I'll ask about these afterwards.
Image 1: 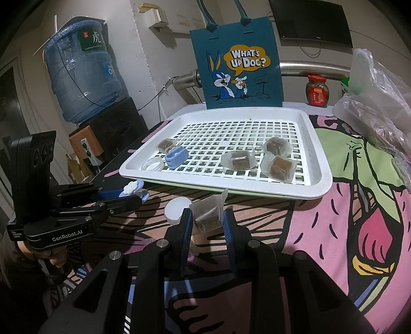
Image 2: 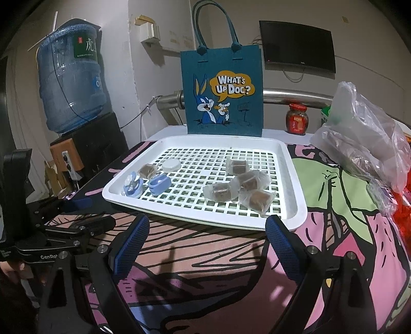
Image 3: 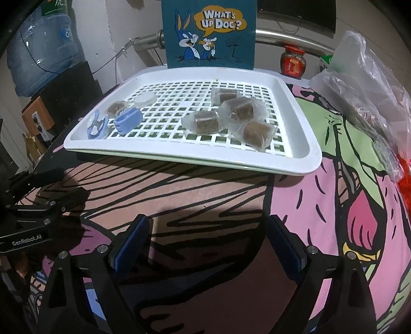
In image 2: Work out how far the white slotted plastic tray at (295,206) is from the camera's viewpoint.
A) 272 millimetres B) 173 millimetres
B
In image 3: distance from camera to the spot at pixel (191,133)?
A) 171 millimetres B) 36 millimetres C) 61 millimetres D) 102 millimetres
A
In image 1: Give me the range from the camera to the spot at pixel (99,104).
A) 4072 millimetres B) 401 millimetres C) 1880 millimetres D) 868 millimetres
B
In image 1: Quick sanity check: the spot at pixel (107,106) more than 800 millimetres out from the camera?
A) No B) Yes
A
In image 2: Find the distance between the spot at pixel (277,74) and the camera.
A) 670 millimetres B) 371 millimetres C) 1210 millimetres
C
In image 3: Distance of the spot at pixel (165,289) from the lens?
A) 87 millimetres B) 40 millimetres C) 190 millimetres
A
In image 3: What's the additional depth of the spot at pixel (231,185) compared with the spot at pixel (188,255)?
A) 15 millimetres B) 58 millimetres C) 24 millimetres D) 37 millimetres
D
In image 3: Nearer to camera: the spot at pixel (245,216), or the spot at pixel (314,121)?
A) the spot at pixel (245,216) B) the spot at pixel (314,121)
A
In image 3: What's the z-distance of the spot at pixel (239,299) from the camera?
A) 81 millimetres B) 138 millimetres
A
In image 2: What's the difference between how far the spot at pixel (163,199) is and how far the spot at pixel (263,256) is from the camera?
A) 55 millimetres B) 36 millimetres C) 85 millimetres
C
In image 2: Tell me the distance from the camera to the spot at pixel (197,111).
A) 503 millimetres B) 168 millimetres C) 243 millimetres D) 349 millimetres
A
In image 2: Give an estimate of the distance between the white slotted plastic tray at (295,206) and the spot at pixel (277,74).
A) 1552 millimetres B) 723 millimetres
A
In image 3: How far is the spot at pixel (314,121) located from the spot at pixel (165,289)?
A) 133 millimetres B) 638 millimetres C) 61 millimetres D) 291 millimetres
D
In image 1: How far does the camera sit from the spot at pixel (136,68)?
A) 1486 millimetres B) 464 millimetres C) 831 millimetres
B
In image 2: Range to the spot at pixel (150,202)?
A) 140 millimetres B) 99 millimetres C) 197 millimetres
C
